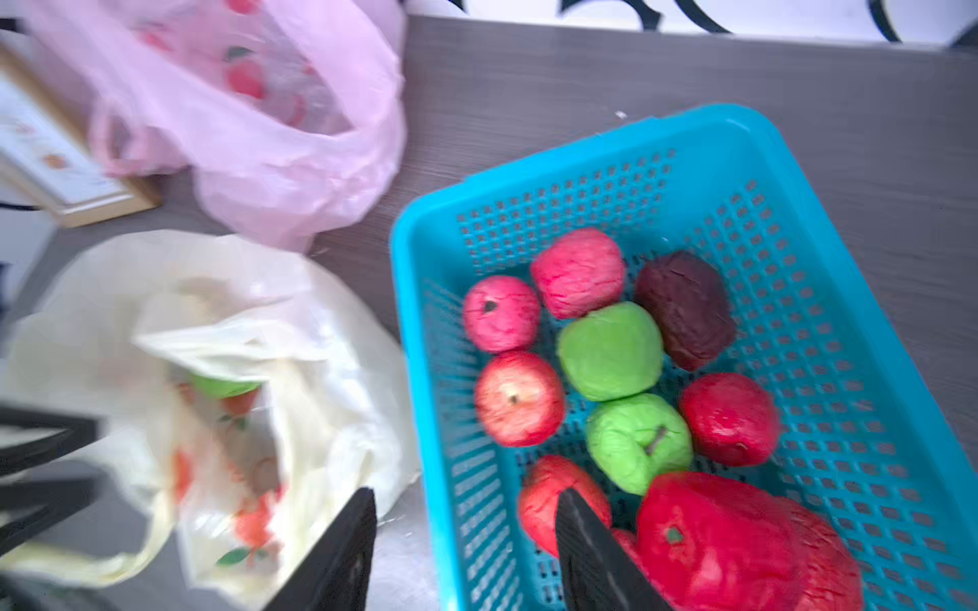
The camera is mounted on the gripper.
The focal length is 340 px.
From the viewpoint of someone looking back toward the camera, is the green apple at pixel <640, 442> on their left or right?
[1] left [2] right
[1] left
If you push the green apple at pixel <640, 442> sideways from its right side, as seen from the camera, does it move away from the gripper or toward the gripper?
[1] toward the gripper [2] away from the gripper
[1] toward the gripper
